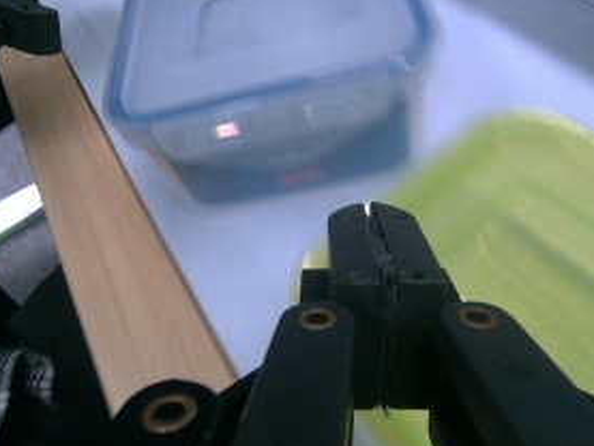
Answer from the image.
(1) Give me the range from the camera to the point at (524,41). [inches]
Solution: 9.2
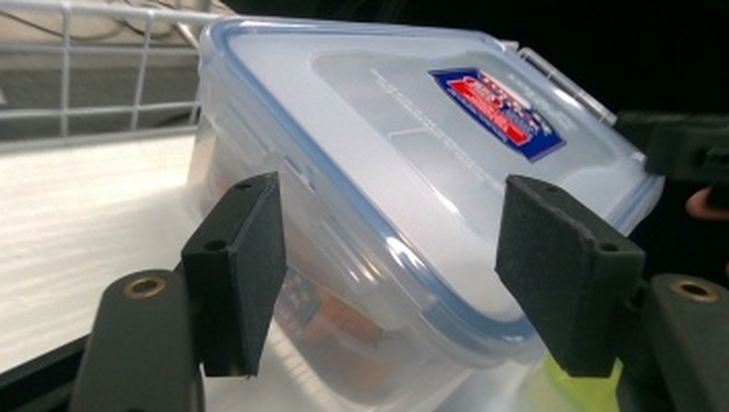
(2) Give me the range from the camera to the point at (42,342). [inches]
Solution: 11.1
